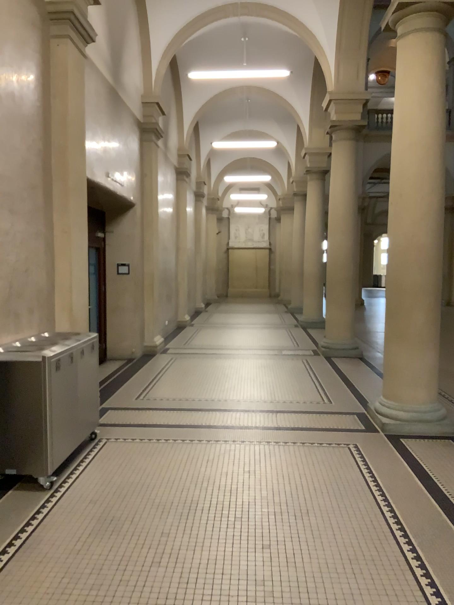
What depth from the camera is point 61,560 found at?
9.28ft

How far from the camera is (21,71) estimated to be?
14.2ft

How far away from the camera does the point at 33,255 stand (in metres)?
4.59

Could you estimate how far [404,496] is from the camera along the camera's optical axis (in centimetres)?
359

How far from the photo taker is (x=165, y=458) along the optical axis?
13.9 ft

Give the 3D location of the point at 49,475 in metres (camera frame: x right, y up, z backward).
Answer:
(-1.31, -1.33, -3.76)

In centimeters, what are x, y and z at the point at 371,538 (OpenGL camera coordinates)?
(87, -145, -303)

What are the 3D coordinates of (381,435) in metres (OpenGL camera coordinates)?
(1.47, -1.32, -4.80)

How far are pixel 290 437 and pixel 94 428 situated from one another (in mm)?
1889

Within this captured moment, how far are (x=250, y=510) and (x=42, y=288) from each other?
2792mm

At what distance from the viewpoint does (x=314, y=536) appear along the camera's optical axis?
3.07 m

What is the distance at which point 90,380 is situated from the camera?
4770 mm

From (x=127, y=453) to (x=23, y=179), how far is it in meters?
2.54

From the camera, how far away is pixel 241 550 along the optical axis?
9.62ft

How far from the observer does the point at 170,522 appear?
323cm

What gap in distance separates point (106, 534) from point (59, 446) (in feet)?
3.26

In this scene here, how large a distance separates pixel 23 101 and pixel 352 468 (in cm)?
413
